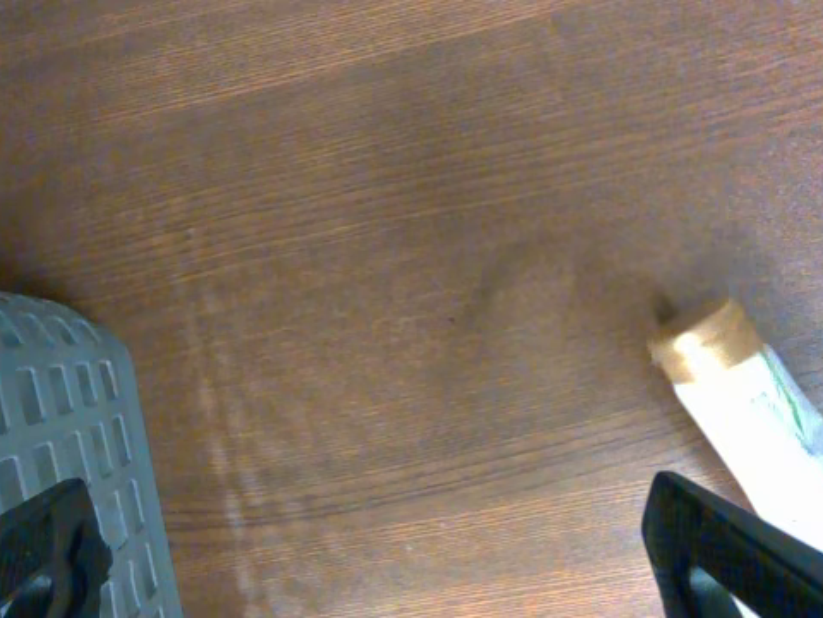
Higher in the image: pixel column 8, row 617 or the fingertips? The fingertips are higher in the image.
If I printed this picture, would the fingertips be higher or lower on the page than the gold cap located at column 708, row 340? In the picture, the fingertips appear lower than the gold cap located at column 708, row 340.
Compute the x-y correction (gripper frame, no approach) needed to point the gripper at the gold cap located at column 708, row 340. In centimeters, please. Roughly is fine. Go 18 cm right and 7 cm down.
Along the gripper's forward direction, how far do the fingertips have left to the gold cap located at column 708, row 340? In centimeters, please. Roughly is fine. Estimated 18 cm.
